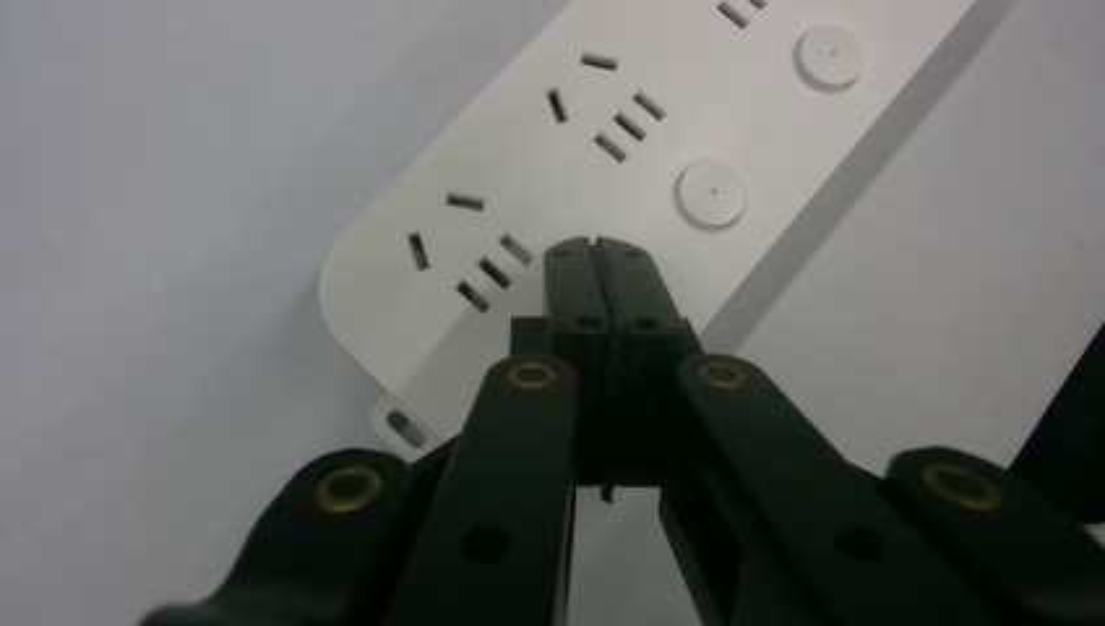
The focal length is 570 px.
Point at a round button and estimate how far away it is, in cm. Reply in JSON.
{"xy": [712, 194], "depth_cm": 11.7}
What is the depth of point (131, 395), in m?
0.137
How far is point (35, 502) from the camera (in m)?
0.132
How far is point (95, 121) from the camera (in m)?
0.146
